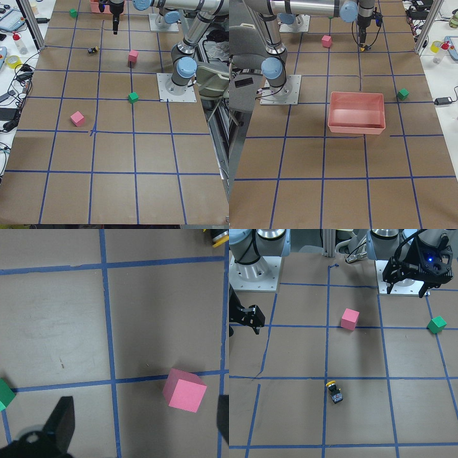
[request] How far to go forward till I'm level with the button at (216,233)?
[reply] 31.3 cm.
[request] For alignment with the button at (216,233), what lateral step should the arm take?
[reply] Right: 13.9 cm.
